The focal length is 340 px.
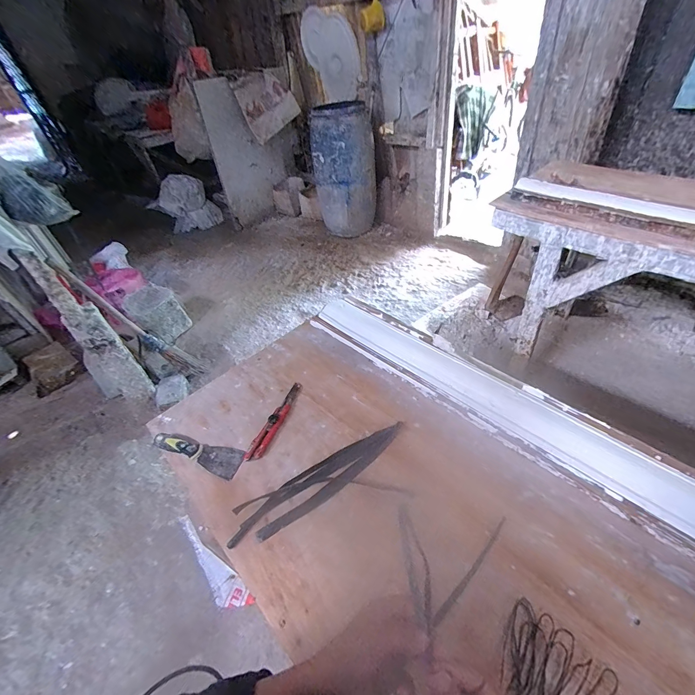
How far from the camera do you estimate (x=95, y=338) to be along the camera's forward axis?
4.911 feet

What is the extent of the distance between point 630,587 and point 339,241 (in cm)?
272.3

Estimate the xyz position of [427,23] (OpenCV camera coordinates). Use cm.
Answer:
(46.3, -187.8, 197.8)

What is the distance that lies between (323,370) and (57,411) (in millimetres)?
1906

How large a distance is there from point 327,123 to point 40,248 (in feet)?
6.00

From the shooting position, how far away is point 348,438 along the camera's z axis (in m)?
0.66

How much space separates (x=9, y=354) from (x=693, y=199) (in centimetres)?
338.7

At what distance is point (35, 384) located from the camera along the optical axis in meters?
2.02

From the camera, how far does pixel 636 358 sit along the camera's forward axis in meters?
1.75

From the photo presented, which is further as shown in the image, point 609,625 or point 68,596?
point 68,596

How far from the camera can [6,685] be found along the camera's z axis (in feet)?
3.42

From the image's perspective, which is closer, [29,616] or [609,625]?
[609,625]

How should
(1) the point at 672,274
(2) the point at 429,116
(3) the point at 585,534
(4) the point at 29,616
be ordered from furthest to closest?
(2) the point at 429,116 > (4) the point at 29,616 > (1) the point at 672,274 > (3) the point at 585,534

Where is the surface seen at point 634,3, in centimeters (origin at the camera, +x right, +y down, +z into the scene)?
(105.7, -126.7, 125.6)

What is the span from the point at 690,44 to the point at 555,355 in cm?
138.6

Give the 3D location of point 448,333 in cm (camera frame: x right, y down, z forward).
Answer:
(58.6, -8.0, 198.3)

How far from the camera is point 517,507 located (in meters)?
0.53

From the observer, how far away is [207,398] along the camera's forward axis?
745 mm

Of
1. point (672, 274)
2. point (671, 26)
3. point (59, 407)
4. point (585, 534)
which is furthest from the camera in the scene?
point (59, 407)

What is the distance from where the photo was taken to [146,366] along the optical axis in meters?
1.97

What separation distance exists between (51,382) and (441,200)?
283.4 centimetres

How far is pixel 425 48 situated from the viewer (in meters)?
2.08
